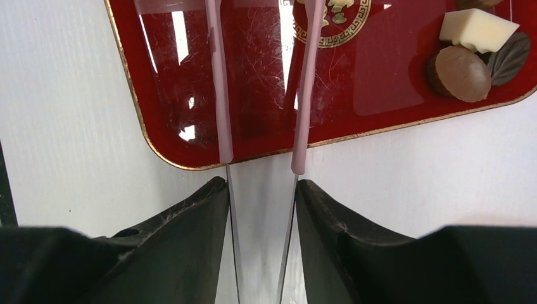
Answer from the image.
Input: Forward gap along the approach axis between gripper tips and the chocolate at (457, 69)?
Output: 0.052 m
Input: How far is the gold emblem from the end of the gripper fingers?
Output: 0.109 m
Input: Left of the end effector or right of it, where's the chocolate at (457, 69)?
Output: Right
